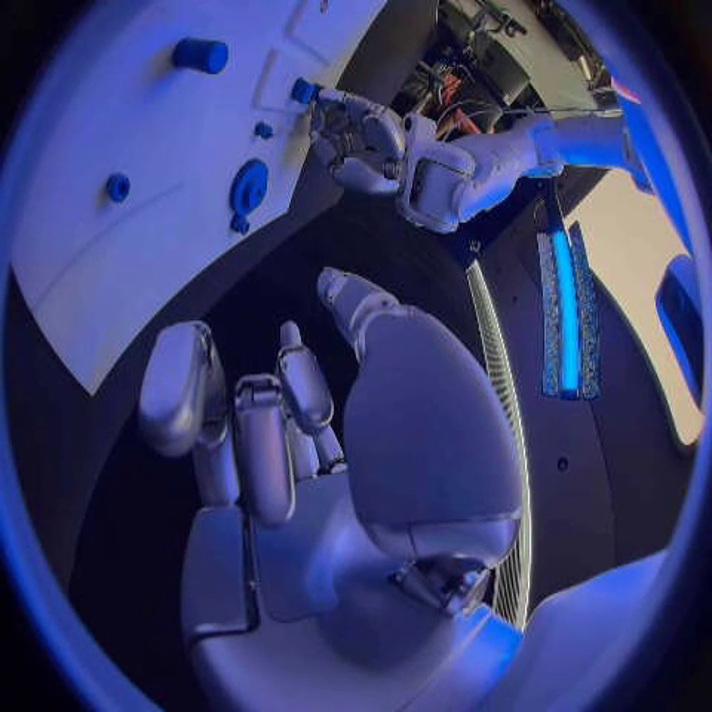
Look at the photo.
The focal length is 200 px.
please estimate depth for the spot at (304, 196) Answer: It's 41.2 cm away.
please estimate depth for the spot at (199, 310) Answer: It's 26.3 cm away.
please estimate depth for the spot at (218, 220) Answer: It's 18.9 cm away.
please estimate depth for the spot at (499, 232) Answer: It's 204.2 cm away.
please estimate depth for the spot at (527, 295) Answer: It's 144.5 cm away.
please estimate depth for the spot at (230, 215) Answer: It's 20.6 cm away.
